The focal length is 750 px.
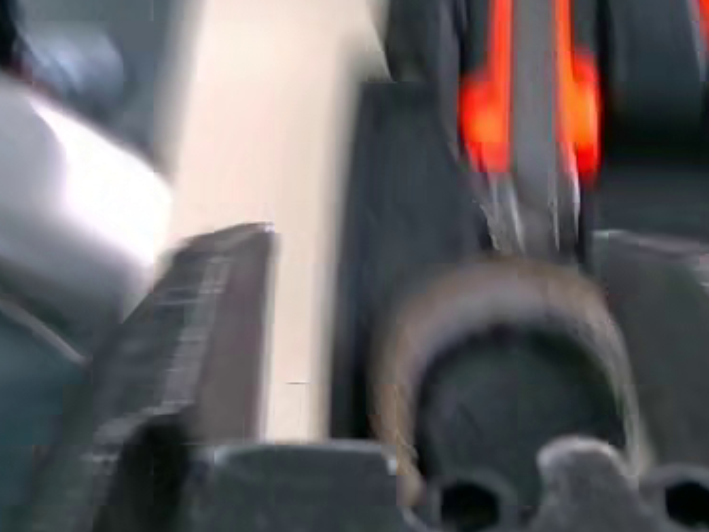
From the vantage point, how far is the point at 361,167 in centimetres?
14.8

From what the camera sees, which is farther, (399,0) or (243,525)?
(399,0)

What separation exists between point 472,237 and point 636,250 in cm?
4.8

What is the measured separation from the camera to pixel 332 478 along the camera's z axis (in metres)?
0.06

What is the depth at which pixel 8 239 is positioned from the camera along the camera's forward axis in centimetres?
40.2

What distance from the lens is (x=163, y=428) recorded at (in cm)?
7.3

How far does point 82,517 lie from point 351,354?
0.07m

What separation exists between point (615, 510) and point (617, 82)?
0.393ft

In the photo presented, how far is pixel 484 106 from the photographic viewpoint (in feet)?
0.51

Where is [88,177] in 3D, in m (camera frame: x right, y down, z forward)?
(-0.142, -0.048, 0.404)

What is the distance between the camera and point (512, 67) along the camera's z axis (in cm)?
15.9

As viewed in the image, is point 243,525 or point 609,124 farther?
point 609,124

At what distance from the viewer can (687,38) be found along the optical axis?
6.20 inches

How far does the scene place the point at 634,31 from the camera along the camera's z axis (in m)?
0.16

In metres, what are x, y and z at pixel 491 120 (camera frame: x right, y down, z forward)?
(0.029, -0.031, 0.155)

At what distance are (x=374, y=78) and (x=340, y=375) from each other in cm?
6.4

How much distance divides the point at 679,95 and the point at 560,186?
3.4cm

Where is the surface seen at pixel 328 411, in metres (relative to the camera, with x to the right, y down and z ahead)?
(-0.004, 0.025, 0.132)

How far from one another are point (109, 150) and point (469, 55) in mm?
305

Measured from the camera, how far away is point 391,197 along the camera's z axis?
0.15m
